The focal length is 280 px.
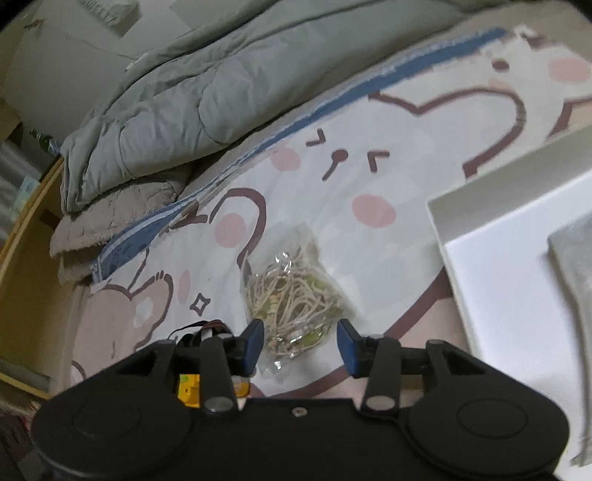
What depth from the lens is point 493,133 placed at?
0.621 ft

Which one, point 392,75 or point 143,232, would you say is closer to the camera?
point 392,75

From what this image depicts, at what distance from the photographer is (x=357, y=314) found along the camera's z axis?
0.19 meters

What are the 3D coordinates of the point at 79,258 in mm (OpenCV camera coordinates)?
(-599, 6, 562)

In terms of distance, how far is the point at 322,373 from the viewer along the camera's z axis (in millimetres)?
186

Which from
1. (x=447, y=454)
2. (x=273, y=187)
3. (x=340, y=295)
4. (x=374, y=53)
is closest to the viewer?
(x=447, y=454)

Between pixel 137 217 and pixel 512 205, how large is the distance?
591 mm

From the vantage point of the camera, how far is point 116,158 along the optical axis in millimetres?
447

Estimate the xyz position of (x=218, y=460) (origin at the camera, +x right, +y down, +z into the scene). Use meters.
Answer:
(-0.015, 0.037, 0.038)

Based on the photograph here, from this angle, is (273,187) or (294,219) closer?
(294,219)

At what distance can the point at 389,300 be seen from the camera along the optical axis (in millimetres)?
185

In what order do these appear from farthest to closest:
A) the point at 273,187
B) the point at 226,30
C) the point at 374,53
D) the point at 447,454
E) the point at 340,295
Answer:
the point at 226,30 → the point at 374,53 → the point at 273,187 → the point at 340,295 → the point at 447,454

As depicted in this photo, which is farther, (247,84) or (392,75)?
(247,84)

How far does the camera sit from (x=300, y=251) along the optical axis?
0.23m

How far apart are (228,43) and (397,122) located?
0.47 meters

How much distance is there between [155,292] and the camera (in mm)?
375

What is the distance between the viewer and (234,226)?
0.31 m

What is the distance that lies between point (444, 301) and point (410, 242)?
5.4cm

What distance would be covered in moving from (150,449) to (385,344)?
0.258 ft

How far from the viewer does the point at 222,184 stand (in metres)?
0.34

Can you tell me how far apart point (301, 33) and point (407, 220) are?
41.7 cm

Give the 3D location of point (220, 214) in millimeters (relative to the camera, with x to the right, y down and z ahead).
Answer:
(-102, -53, 331)

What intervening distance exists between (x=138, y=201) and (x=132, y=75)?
0.42 m
